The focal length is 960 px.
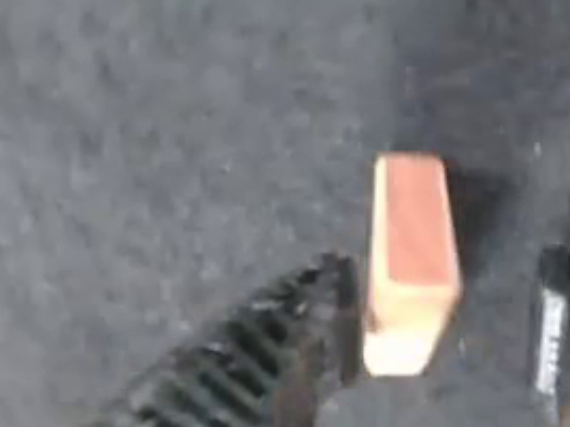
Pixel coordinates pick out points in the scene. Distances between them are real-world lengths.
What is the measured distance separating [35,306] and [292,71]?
5.5cm

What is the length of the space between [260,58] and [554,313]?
4.8 centimetres

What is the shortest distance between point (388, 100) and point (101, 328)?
0.057 metres

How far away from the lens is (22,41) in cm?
12.8

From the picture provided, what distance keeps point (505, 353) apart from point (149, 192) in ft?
0.182

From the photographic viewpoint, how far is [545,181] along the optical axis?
12.3 cm

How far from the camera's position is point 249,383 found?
0.344 feet

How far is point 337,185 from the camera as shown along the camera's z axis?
0.130 m

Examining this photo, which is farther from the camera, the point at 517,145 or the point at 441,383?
the point at 441,383

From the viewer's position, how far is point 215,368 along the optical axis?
0.107 meters

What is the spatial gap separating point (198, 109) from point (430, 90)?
0.100 ft

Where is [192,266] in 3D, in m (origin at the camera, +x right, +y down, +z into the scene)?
(-0.013, 0.007, 0.141)

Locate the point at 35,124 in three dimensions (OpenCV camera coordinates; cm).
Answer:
(-3.2, -1.2, 13.4)

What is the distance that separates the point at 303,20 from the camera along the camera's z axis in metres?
0.119

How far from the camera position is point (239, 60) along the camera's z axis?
12.3 cm

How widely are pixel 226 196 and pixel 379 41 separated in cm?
3.1

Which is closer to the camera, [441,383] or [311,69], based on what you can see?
[311,69]

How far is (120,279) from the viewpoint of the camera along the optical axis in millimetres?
144

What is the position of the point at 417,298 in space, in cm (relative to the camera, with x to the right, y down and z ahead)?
(1.5, 1.0, 10.9)

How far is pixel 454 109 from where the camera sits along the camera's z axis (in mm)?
121
